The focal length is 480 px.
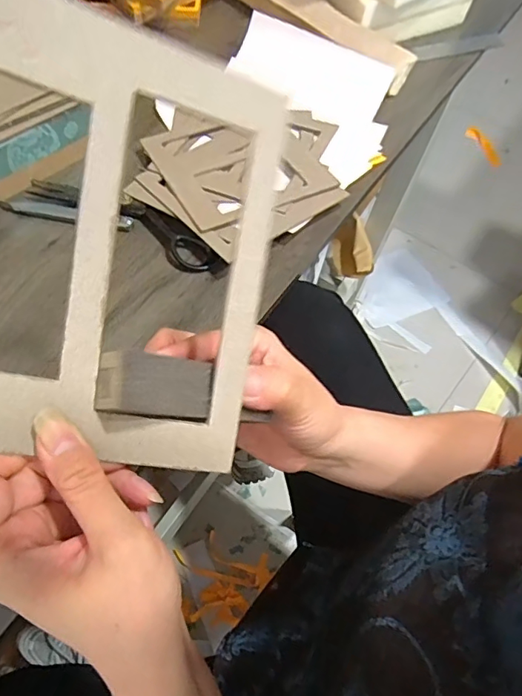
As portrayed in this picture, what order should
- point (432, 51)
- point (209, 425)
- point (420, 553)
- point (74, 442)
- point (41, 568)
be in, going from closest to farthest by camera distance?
point (41, 568), point (74, 442), point (209, 425), point (420, 553), point (432, 51)

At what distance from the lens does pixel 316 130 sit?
25.51 inches

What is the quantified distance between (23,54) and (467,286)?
59.93 inches

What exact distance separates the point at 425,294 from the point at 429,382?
279mm

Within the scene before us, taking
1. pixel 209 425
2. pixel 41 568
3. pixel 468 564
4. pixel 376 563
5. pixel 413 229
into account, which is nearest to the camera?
pixel 41 568

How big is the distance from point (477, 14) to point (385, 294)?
0.73m

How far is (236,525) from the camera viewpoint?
1.06 meters

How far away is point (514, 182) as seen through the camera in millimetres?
1835

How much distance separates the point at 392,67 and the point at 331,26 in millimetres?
100

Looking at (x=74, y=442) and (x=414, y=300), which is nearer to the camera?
(x=74, y=442)

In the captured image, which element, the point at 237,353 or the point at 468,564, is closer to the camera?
the point at 237,353

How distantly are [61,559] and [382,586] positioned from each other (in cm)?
20.3

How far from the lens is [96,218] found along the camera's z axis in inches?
7.75

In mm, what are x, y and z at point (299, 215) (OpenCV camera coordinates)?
(36, -133, 561)

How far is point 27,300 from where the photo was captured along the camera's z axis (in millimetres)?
490

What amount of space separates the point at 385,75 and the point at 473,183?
1240mm

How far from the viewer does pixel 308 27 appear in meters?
0.70

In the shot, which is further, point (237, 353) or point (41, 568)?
point (237, 353)

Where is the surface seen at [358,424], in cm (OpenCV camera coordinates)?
(6.3, 5.4, 32.5)

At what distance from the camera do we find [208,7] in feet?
2.59

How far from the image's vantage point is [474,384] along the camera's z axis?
1348 mm

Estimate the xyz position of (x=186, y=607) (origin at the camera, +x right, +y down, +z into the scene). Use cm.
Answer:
(-16.1, 57.0, 94.9)

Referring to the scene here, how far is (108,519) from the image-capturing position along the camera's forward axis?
0.554 ft
